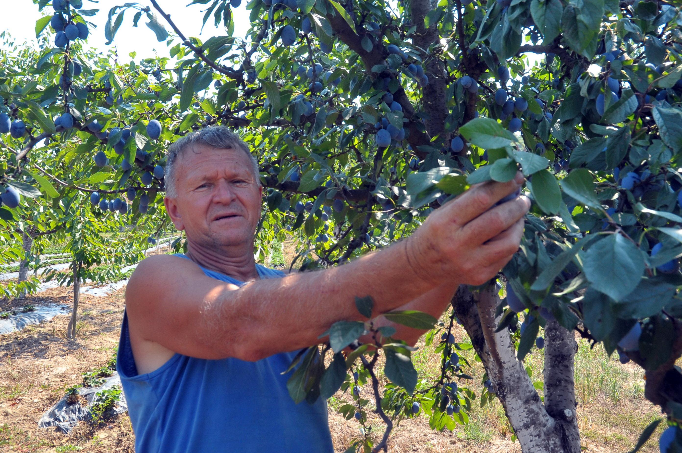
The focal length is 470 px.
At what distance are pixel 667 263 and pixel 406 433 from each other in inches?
139

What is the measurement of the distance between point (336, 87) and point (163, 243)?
18.1 metres

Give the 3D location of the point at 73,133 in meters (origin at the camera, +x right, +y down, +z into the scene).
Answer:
(-1.02, -0.35, 1.77)

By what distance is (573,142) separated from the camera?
1.73m

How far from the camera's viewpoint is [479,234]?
71 centimetres

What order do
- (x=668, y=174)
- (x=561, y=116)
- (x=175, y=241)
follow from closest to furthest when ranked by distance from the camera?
(x=668, y=174)
(x=561, y=116)
(x=175, y=241)

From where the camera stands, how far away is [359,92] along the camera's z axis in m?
1.69

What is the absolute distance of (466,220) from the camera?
713mm

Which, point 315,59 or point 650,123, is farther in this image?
point 315,59

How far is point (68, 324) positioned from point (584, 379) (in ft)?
24.5

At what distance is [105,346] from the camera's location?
22.6 feet

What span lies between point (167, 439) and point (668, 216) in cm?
118

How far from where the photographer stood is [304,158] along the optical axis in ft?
4.94

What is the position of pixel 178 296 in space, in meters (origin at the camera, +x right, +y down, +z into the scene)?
(-0.38, 0.16, 1.08)

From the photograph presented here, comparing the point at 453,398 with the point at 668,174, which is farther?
the point at 453,398

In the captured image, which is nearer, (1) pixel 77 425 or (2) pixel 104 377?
(1) pixel 77 425

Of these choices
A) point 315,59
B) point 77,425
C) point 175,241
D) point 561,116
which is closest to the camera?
point 561,116

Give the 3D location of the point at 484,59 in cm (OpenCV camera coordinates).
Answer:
(43, -49, 138)

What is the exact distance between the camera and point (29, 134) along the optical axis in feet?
5.86

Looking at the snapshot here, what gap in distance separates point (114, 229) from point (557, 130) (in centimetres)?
772

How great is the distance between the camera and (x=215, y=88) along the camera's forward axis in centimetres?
225

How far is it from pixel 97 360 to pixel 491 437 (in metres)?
5.02

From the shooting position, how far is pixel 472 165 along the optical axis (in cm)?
137
